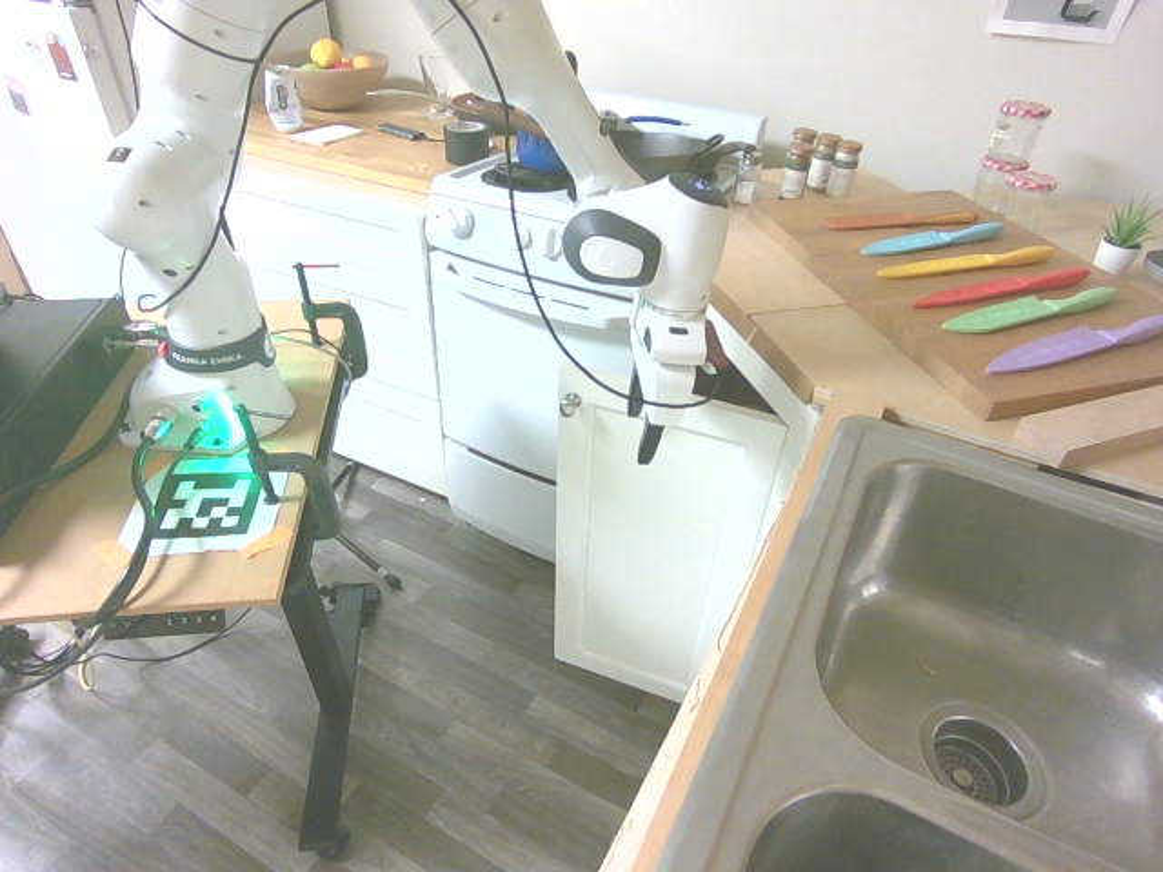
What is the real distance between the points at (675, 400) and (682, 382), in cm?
2.3
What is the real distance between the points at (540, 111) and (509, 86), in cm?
9.7
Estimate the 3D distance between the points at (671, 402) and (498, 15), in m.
0.421
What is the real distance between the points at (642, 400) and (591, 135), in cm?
34.8
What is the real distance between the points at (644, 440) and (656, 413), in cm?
9.2
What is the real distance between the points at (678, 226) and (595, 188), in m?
0.121
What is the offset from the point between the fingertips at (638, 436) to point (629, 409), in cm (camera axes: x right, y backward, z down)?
-1.1, -2.1, -3.8
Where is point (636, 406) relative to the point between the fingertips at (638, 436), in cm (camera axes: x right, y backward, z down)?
-0.1, -1.8, -4.3
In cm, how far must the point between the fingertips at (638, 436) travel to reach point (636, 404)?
4.8
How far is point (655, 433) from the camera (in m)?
0.899
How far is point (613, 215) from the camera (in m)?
0.751
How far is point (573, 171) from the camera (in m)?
0.844
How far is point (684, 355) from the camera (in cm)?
79.1
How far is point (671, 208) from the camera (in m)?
0.743
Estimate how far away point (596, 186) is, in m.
0.810
